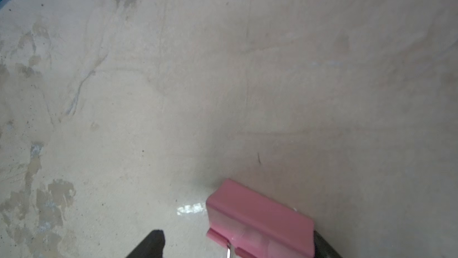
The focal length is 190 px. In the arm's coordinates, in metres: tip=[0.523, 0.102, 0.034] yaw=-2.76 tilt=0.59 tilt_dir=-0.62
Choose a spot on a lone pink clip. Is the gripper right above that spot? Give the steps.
Lone pink clip: at (261, 225)
Going straight down, the gripper lands at: (237, 239)
Error right in the picture ≈ 0.014 m
Error up in the picture ≈ 0.011 m
Picture right, in the arm's axes = (cos(yaw), sin(yaw)) = (cos(-2.76), sin(-2.76)) = (-0.928, -0.372)
Picture up, in the arm's axes = (-sin(yaw), cos(yaw)) = (0.372, -0.928)
Move = error right × picture right + error up × picture up = 0.014 × (-0.928, -0.372) + 0.011 × (0.372, -0.928) = (-0.009, -0.015) m
Goal = tip + move = (0.523, 0.102) + (-0.009, -0.015) = (0.514, 0.087) m
Length of the move = √((-0.009)² + (-0.015)²) = 0.017 m
Lined up (within 0.02 m)? 0.017 < 0.02, so yes
